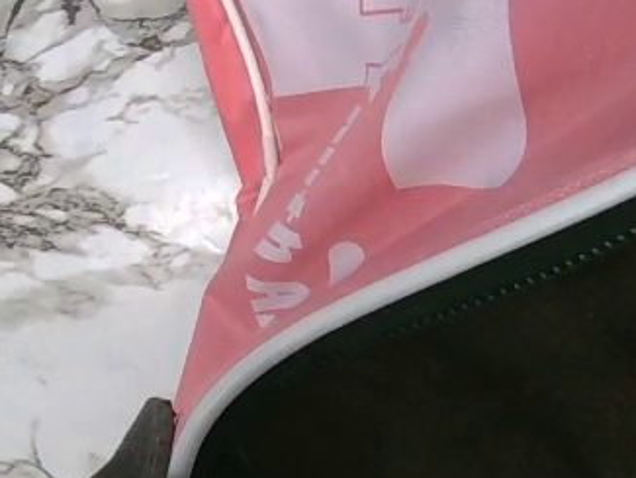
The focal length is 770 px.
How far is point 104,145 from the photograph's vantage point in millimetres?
262

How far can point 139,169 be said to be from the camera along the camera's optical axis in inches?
10.21

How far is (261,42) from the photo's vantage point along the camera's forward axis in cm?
24.0

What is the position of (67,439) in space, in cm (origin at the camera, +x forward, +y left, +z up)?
(27.2, 9.3, -7.5)

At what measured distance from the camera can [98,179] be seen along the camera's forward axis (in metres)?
0.26

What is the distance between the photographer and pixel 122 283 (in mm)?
263

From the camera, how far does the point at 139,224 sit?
261 mm

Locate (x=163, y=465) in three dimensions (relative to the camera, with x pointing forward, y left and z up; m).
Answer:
(0.103, 0.021, -0.031)

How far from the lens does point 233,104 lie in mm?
246

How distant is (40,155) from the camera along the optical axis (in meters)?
0.27

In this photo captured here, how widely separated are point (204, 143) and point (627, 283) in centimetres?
13.3

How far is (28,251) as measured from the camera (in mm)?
271

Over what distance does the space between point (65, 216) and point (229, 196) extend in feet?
0.20

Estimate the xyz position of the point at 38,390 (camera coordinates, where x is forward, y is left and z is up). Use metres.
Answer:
(0.274, 0.105, -0.057)
